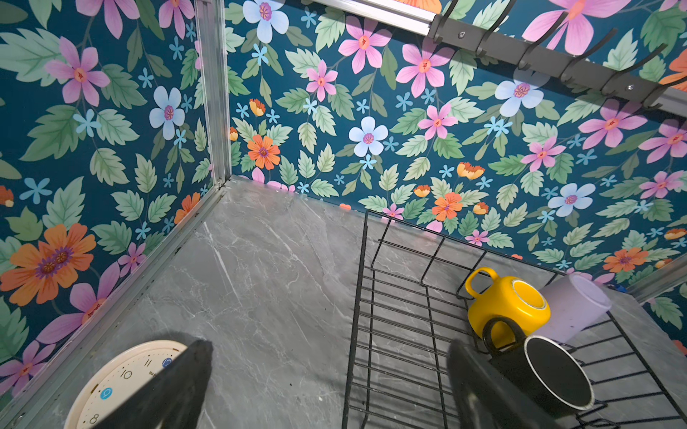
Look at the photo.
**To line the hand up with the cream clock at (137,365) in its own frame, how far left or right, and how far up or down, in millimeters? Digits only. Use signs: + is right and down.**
(-228, 189)

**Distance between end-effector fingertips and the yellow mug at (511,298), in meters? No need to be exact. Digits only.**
0.40

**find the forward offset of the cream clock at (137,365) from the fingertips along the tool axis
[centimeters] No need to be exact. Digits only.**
12

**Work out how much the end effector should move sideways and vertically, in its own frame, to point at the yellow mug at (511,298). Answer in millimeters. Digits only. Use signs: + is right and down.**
(285, 183)

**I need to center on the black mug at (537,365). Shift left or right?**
right

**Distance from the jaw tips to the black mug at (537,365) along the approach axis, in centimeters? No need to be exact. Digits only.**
13

